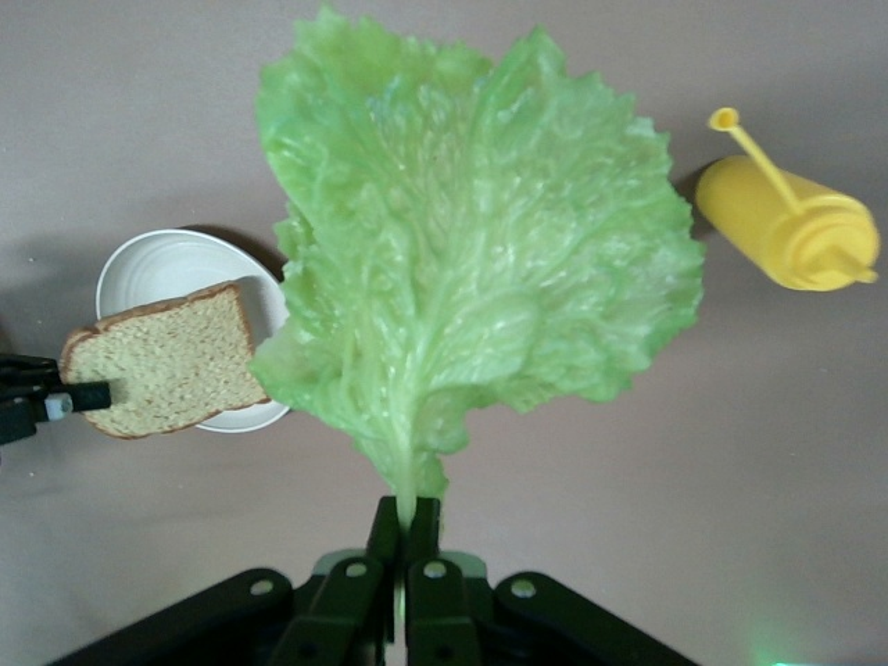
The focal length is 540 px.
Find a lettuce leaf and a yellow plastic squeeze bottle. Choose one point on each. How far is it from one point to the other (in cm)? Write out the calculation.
Lettuce leaf: pixel (489, 246), depth ≈ 12.2 cm
Yellow plastic squeeze bottle: pixel (809, 235), depth ≈ 24.3 cm
Gap in the image plane ≈ 15.8 cm
Depth gap = 24.3 - 12.2 = 12.1 cm
Straight-line distance = √(gap in the image plane² + depth gap²) = √(15.8² + 12.1²) = 19.9 cm
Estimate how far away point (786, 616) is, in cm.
53.8
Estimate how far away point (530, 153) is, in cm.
11.5
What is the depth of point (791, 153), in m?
0.361
